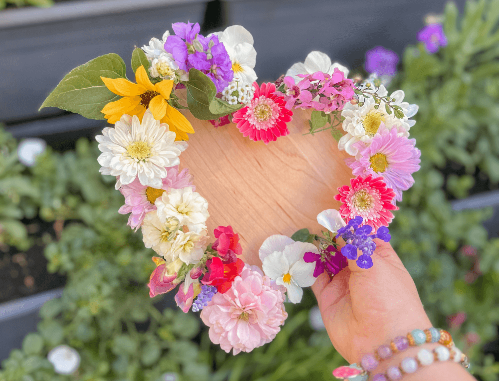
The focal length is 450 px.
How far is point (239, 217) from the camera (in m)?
0.31
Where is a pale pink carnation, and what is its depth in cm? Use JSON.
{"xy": [245, 312], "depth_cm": 29.0}
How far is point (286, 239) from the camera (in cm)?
30.6
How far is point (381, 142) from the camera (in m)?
0.29
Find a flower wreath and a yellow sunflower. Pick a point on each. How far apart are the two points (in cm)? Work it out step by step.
Flower wreath: at (257, 118), depth ≈ 30.1 cm
Yellow sunflower: at (144, 101), depth ≈ 27.7 cm
Difference across the image ≈ 7.0 cm
Depth difference = 30.1 - 27.7 = 2.4 cm
Straight-line distance = sqrt(difference across the image^2 + depth difference^2) = sqrt(7.0^2 + 2.4^2) = 7.4 cm
